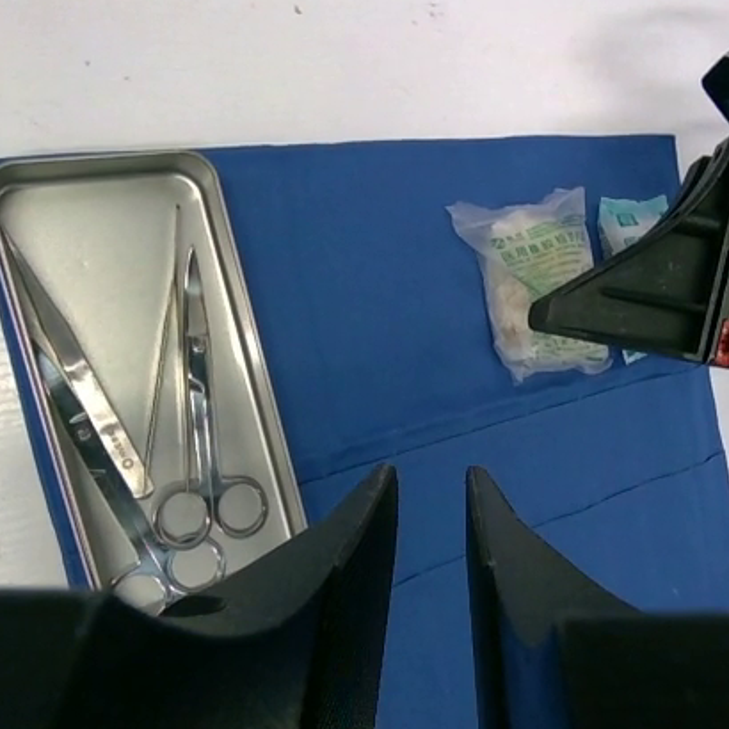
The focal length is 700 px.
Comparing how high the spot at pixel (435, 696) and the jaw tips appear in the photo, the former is lower.
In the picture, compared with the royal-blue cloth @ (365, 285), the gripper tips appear lower.
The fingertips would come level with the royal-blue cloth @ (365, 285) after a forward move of 0.197 m.
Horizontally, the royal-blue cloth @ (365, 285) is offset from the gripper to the left.
